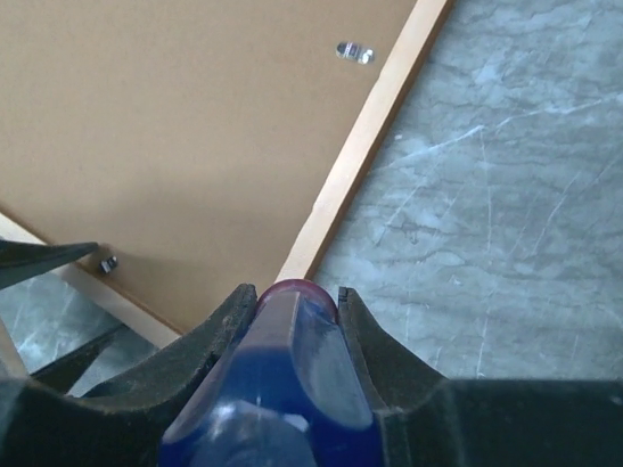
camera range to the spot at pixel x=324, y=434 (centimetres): 6.2
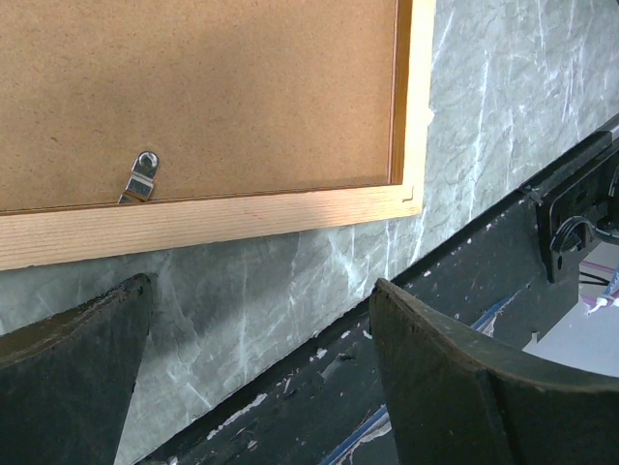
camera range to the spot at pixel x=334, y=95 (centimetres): 17.1
